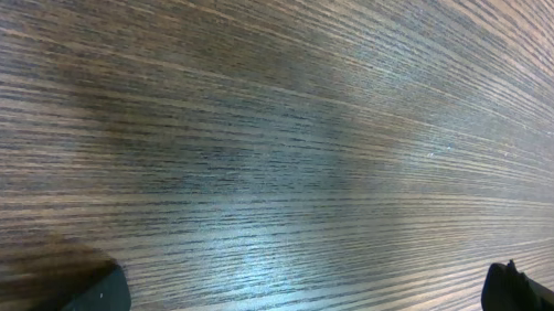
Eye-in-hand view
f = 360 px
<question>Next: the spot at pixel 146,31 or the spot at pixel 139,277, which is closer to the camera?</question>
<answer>spot at pixel 146,31</answer>
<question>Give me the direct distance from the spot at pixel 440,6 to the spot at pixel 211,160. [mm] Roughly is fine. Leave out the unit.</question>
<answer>103</answer>
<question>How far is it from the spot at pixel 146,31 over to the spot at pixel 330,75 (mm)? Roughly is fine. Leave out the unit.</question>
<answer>56</answer>
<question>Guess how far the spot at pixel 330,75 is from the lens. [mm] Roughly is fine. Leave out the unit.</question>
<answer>115</answer>
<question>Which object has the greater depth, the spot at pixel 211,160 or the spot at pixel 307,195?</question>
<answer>spot at pixel 307,195</answer>
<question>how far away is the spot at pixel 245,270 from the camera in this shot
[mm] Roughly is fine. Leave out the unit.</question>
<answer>124</answer>
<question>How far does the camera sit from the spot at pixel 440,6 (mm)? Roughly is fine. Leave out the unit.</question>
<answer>131</answer>
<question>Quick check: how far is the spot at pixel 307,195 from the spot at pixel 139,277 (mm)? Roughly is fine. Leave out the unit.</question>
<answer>59</answer>
